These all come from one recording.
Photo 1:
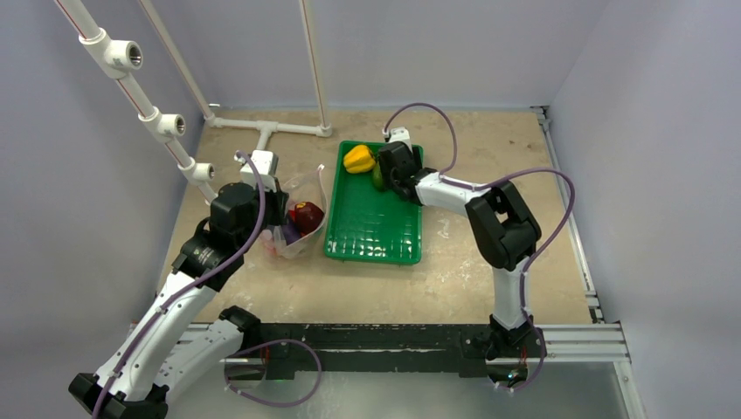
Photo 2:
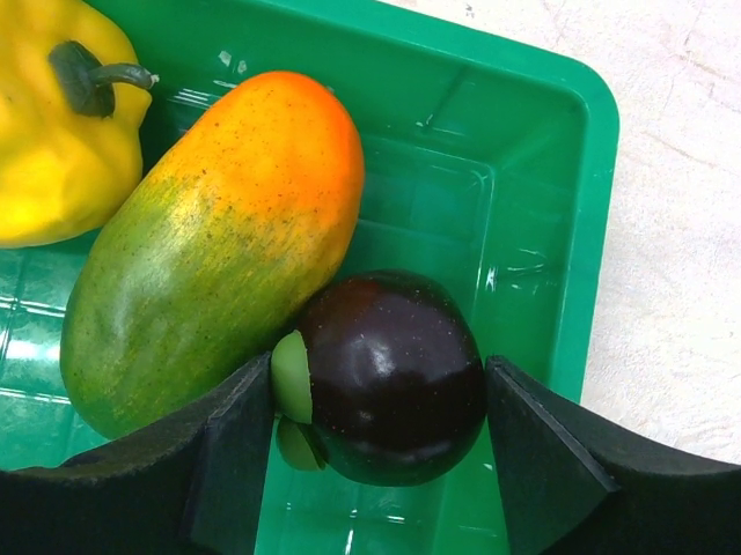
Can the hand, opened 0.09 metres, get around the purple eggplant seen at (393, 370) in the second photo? Yes.
